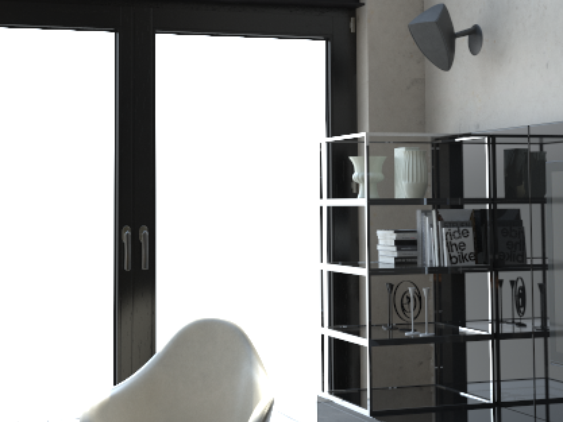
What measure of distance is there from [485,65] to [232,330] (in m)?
1.64

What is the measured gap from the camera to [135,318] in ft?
18.4

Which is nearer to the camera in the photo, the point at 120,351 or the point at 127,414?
the point at 127,414

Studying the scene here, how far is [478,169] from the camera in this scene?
5242 mm

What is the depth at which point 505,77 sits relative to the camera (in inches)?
204

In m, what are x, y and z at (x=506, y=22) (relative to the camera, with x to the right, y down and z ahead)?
(0.98, -0.82, 5.16)

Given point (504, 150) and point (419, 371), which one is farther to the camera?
point (419, 371)

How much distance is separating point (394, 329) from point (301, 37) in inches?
60.5

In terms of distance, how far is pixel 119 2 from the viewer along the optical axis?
18.3 feet

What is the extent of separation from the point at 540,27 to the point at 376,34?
1.14 metres

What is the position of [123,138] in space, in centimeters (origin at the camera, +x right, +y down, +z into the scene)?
(-74, -34, 559)

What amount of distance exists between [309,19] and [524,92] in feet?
4.30

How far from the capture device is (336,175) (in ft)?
19.5

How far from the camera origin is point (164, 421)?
16.2ft

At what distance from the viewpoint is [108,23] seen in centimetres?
556

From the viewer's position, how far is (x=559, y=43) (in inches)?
188

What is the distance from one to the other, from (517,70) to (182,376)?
1917 mm

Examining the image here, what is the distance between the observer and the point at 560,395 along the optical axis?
183 inches

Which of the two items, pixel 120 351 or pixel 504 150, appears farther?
pixel 120 351

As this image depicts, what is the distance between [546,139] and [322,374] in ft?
5.02

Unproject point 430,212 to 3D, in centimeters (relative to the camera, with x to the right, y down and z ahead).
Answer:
(66, 0, 534)
